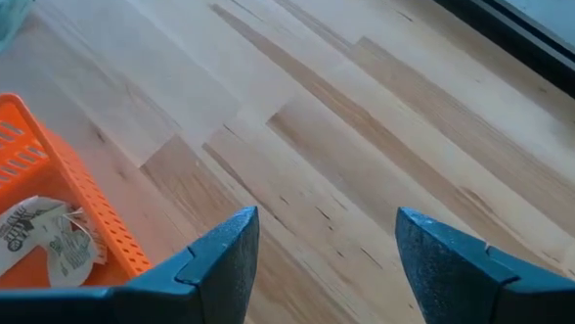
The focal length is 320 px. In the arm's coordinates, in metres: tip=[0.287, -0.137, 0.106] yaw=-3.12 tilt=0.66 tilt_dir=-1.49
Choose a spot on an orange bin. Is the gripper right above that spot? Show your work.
Orange bin: pixel (32, 163)
Spot straight below the gripper: (323, 241)
Offset right in the picture: about -0.208 m
Offset up in the picture: about 0.054 m
Picture right, in the arm's axes = (cos(yaw), sin(yaw)) = (cos(-3.12), sin(-3.12)) = (-1.000, -0.022)
Picture up, in the arm's axes = (-sin(yaw), cos(yaw)) = (0.022, -1.000)
Move = offset right * picture right + offset up * picture up = -0.208 * (-1.000, -0.022) + 0.054 * (0.022, -1.000) = (0.209, -0.049) m
New position = tip + move = (0.287, -0.137) + (0.209, -0.049) = (0.496, -0.186) m
Length of the move = sqrt(0.209^2 + (-0.049)^2) = 0.215 m
Lined up (within 0.02 m)? 0.215 >= 0.02, so no
